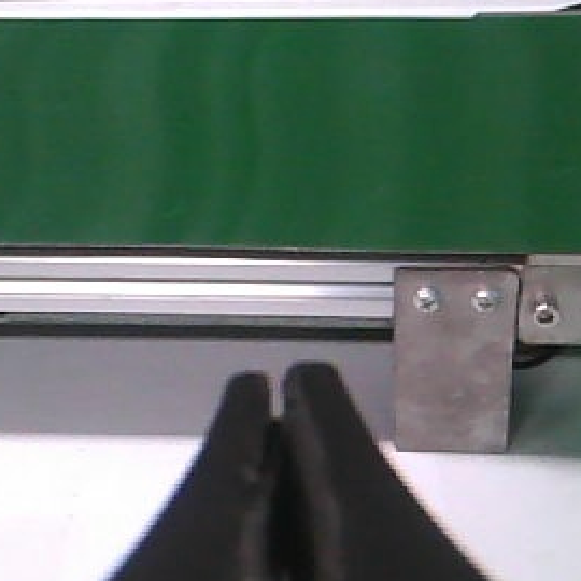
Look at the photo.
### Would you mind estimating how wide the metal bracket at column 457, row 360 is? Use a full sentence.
In reality, the metal bracket at column 457, row 360 is 3.3 centimeters wide.

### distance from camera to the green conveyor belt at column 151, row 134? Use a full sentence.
The estimated depth of the green conveyor belt at column 151, row 134 from the camera is 35.0 centimeters.

